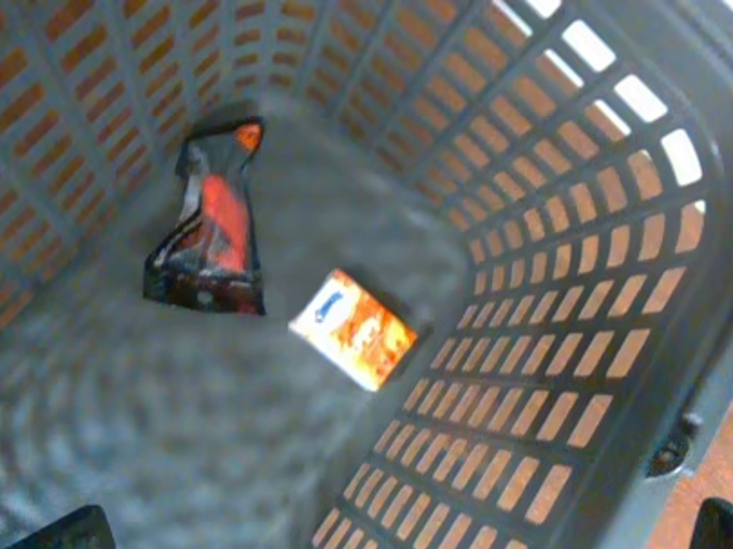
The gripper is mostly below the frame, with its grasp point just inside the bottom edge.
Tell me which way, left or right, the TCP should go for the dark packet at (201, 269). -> left
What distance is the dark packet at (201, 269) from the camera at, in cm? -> about 38.1 cm
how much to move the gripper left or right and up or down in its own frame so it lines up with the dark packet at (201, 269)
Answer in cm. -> 13.3 cm to the left; 6.2 cm down
